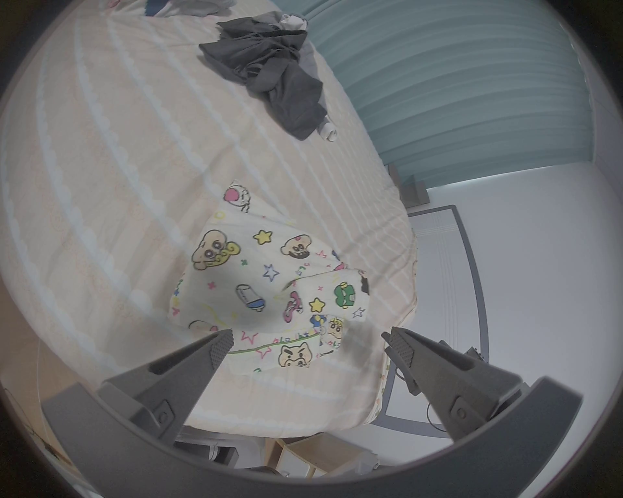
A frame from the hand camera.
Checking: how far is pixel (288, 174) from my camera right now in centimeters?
30.9
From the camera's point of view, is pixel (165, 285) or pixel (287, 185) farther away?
pixel (287, 185)
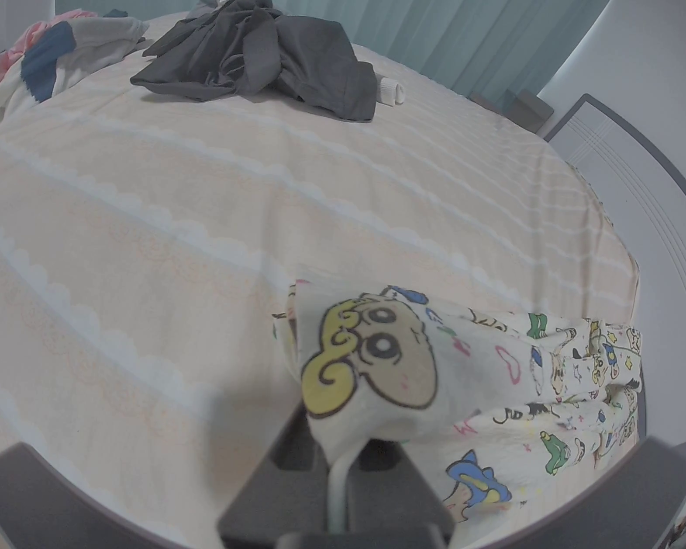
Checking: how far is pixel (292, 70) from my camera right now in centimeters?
18.7
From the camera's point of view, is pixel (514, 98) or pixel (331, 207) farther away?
pixel (514, 98)
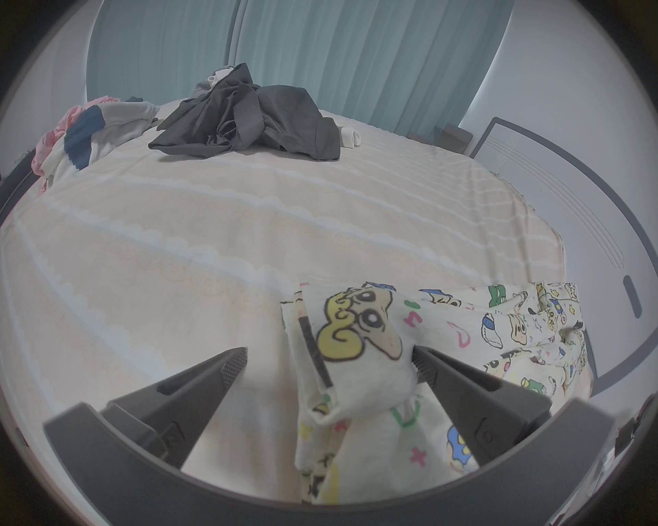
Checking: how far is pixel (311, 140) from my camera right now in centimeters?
24.2
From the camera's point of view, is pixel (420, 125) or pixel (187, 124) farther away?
pixel (420, 125)
